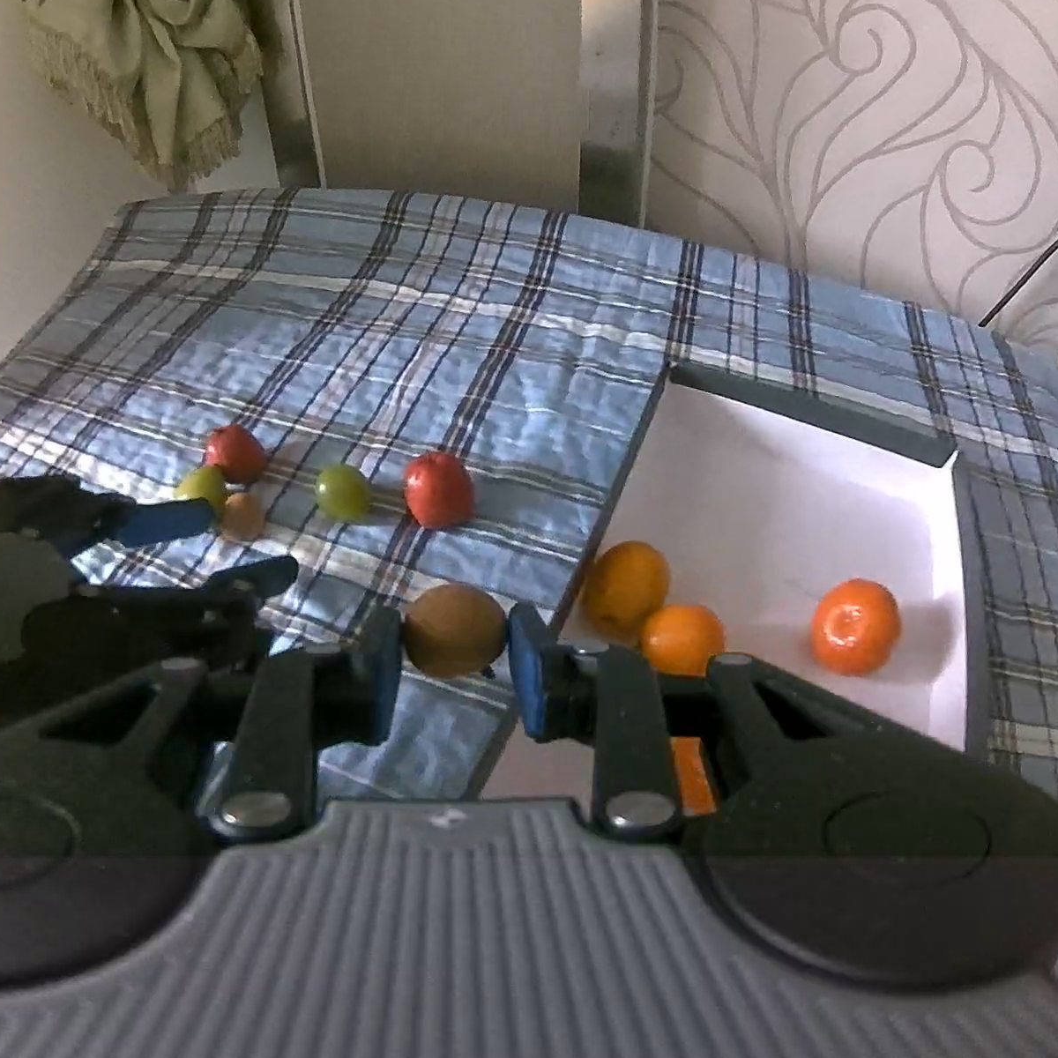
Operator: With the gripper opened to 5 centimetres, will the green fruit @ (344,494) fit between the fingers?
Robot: yes
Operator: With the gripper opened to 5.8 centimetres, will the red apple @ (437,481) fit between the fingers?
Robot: yes
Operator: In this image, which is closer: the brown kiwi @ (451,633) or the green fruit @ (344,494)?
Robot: the brown kiwi
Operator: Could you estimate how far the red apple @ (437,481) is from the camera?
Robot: 29.2 centimetres
